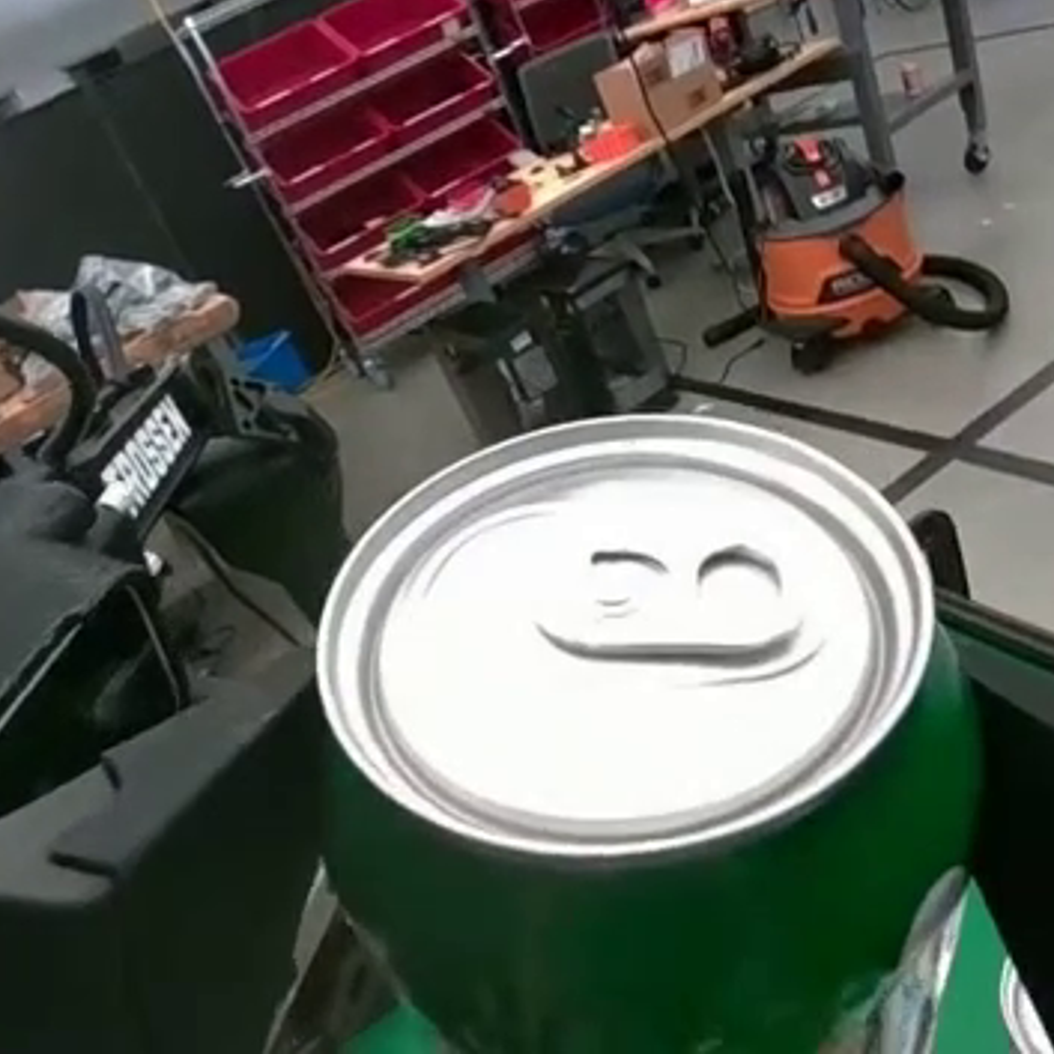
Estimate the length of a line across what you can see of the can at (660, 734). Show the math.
Physical size ≈ 5.8 cm
Opposite edges: (332, 734), (977, 734)
Apparent size = 977 - 332 = 645 px
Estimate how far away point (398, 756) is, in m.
0.08
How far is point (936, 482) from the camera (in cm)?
231.8
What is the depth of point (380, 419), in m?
4.09
